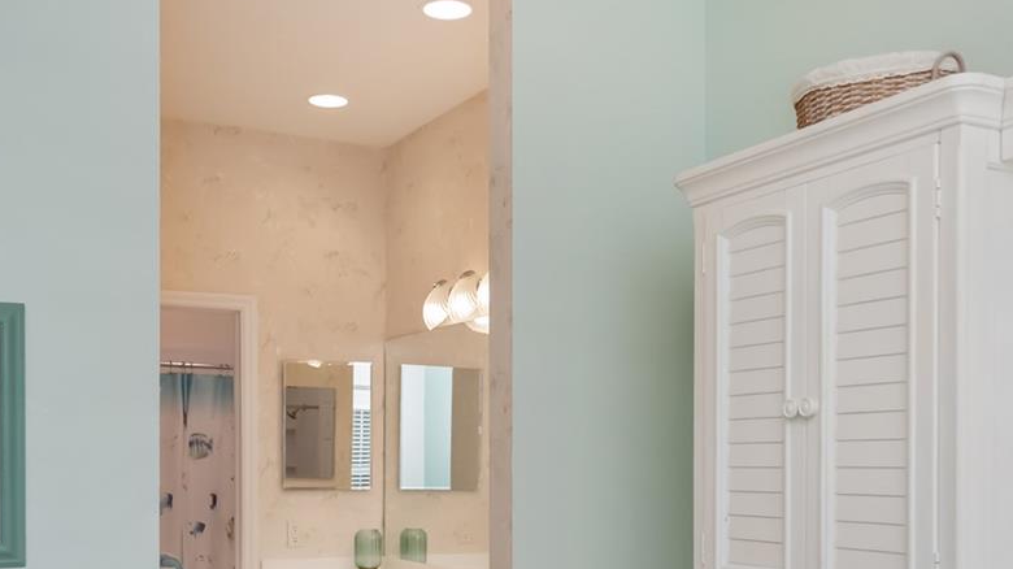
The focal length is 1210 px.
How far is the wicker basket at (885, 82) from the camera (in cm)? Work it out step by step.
Edge pixels: (793, 112), (959, 54)
True size ≈ 34.7 cm
Size in the image = sqrt((959 - 793)^2 + (112 - 54)^2) = 176 px
Distance from the camera = focal length * true size / size in the image = 1210 * 34.7 / 176 = 238.6 cm
